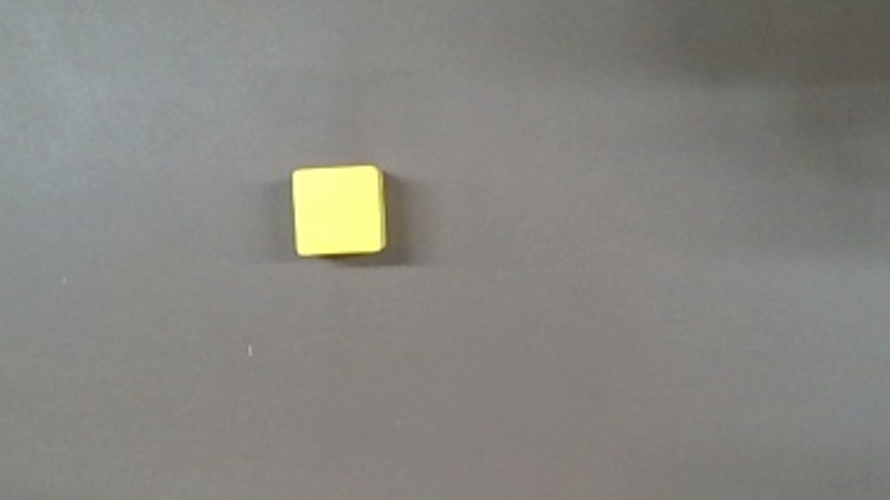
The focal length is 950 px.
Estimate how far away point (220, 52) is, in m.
0.59
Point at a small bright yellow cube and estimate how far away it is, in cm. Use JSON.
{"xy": [337, 201], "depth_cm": 54.5}
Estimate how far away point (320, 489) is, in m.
0.62
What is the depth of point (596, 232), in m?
0.59
